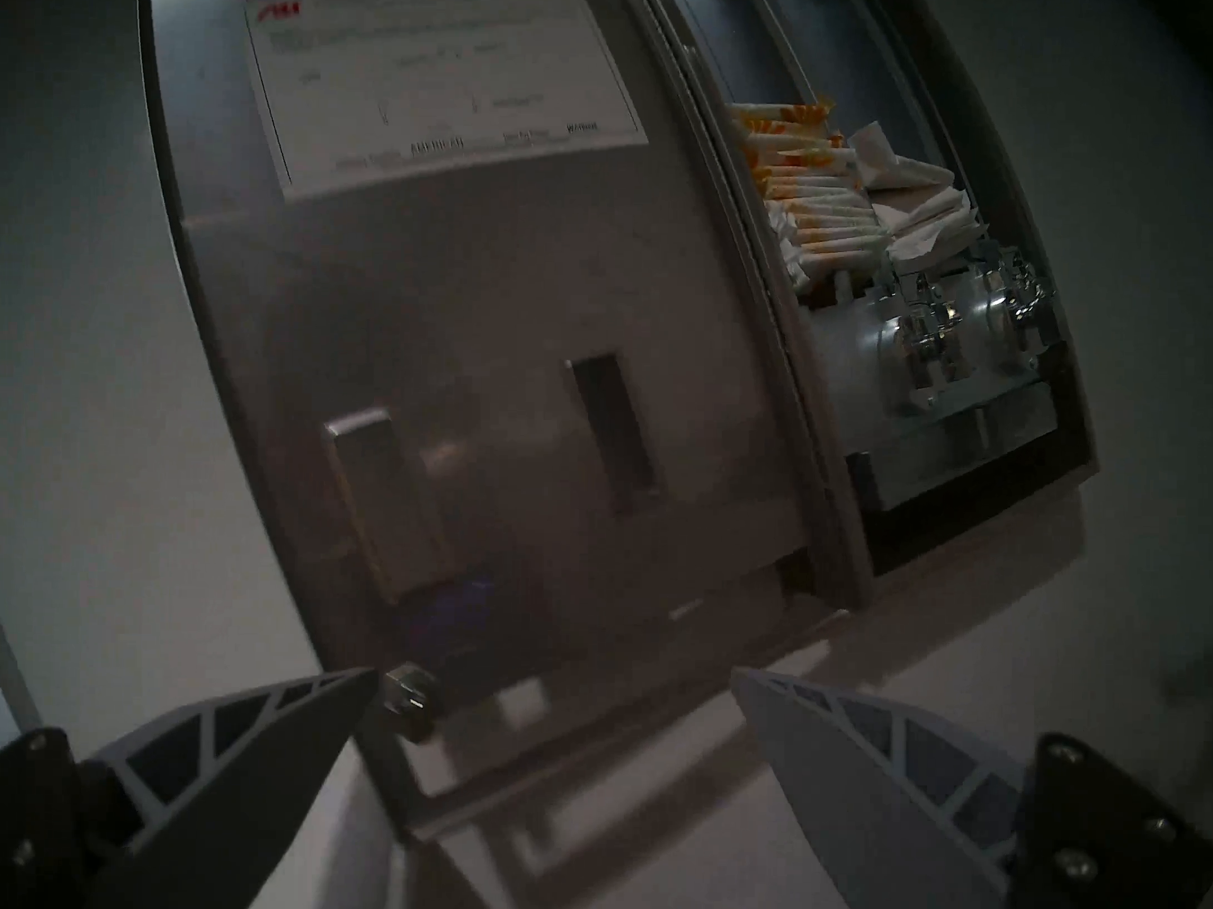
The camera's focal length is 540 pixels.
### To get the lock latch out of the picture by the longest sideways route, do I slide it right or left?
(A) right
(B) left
A

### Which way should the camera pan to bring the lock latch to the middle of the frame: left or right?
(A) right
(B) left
B

